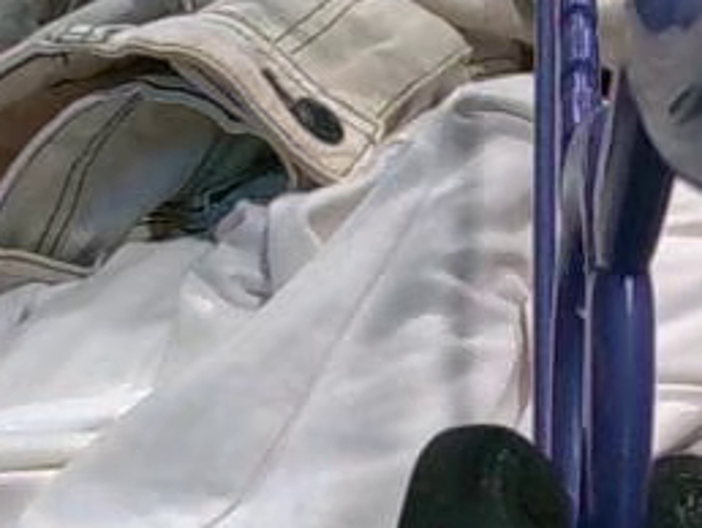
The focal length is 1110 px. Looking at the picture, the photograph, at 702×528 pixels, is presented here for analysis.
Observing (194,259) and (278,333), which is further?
(194,259)

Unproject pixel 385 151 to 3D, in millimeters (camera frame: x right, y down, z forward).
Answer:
(11, -31, 321)

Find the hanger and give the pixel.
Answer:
(567,25)

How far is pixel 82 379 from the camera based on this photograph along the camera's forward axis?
304mm

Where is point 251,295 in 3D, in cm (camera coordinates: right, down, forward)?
(-2.7, 0.9, 31.3)

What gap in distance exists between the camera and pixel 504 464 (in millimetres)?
82

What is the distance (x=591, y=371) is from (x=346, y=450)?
17.2 cm

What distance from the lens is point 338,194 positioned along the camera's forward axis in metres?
0.305

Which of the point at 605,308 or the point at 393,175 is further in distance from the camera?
the point at 393,175

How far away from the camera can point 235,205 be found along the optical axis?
1.164ft

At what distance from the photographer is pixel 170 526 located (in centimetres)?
23.4

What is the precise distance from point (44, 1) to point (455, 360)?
1.293m

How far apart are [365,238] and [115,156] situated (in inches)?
4.22

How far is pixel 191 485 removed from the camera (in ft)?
0.796

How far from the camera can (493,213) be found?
0.943 feet

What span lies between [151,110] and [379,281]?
0.369 feet

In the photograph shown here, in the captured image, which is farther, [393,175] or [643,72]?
[393,175]

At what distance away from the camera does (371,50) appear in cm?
36.9
